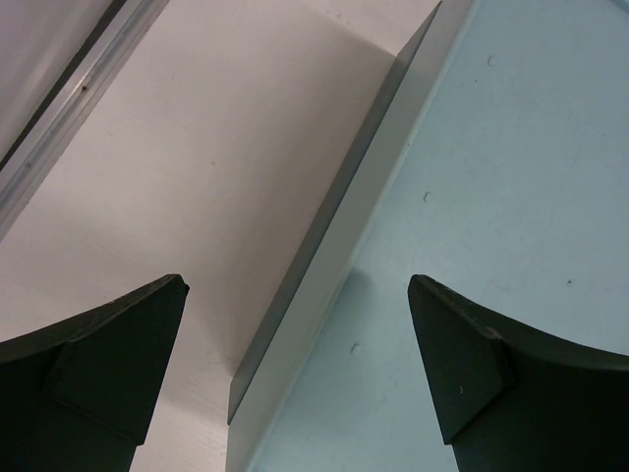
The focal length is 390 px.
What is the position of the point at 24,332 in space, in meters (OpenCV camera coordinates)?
(-0.228, 0.071, 0.295)

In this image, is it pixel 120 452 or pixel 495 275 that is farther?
pixel 495 275

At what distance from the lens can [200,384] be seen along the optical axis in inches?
12.49

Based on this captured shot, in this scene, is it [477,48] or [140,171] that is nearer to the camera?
[477,48]

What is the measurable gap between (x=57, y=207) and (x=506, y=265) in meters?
0.32

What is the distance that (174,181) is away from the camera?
319 millimetres

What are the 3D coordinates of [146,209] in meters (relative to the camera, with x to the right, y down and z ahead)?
(-0.140, -0.026, 0.314)

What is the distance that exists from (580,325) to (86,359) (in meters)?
0.22

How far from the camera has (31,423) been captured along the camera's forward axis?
6.8 cm

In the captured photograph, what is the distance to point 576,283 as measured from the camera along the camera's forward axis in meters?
0.20

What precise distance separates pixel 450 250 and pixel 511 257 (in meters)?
0.03

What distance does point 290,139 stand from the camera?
337mm

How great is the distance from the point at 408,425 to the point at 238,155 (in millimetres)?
245

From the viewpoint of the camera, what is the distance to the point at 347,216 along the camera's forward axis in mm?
219

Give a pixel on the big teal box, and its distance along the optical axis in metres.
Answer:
[491,198], 0.192 metres

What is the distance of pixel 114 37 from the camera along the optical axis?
0.35 meters

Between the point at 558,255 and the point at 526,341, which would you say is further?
the point at 558,255

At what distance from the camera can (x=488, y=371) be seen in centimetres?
8.5
